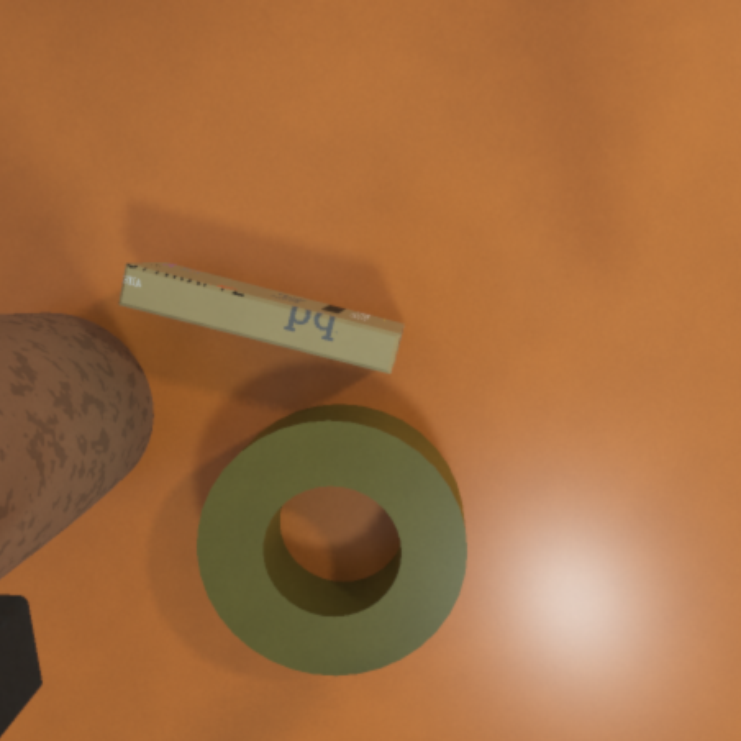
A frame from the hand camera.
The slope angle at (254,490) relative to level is 0 degrees.
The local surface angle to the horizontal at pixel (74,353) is 88 degrees.
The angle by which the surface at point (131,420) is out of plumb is 3 degrees.
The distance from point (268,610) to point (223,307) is 3 inches.
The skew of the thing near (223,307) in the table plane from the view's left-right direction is 14 degrees.
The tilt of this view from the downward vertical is 10 degrees.
